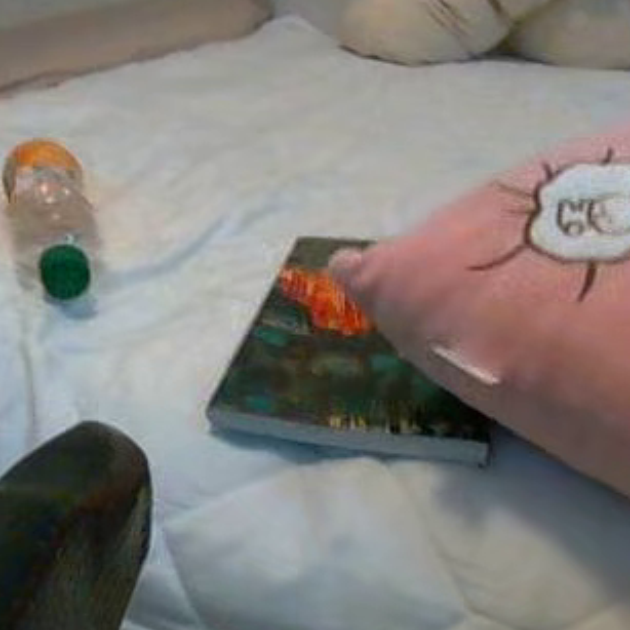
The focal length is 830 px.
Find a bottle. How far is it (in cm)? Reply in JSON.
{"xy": [48, 210], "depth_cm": 54.9}
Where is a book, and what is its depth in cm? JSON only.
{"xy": [312, 378], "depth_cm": 44.1}
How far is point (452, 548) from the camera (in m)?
0.377
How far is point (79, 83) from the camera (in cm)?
100.9
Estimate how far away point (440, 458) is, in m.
0.403
